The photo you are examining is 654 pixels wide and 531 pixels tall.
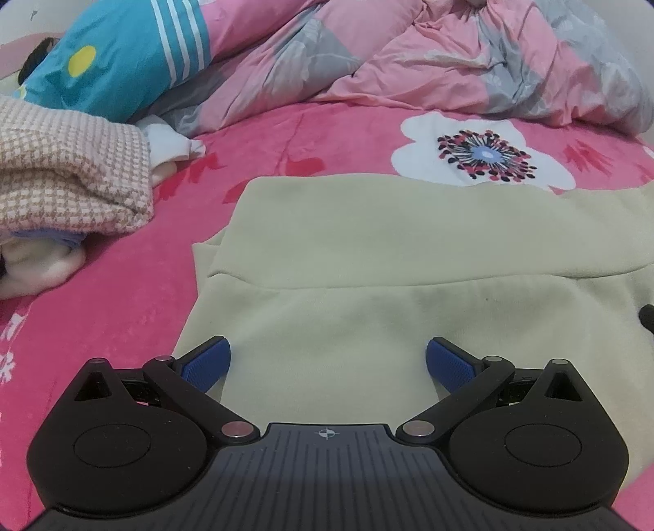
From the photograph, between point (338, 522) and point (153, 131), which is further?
point (153, 131)

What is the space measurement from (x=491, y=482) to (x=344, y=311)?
0.111m

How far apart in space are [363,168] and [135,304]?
248mm

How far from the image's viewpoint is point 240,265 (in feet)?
0.572

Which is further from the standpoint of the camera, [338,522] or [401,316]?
[401,316]

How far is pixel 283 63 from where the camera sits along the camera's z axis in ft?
1.313

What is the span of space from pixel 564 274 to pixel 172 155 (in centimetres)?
41.7

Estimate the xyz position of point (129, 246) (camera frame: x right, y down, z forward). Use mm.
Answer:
(-193, -22, 251)

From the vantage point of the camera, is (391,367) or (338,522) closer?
(338,522)

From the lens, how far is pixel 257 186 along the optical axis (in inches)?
8.20

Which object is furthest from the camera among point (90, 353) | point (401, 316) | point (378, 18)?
point (378, 18)

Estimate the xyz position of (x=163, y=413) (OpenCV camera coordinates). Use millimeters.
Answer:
(-40, 35, 60)

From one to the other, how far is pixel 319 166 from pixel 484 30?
0.474 m

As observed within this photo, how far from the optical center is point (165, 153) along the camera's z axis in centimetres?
33.8

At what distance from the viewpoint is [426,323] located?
0.142m

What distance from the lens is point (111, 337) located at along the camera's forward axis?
0.174 meters

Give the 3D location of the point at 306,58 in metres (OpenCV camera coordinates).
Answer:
(-0.034, -0.339, 0.406)

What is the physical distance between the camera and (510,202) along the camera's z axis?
171 millimetres

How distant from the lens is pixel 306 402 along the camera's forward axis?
122 mm

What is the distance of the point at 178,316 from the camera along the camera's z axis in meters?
0.184

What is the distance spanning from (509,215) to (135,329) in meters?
0.260

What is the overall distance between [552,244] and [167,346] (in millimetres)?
244

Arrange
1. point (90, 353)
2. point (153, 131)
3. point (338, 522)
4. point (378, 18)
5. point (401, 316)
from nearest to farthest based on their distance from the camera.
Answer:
point (338, 522) → point (401, 316) → point (90, 353) → point (153, 131) → point (378, 18)
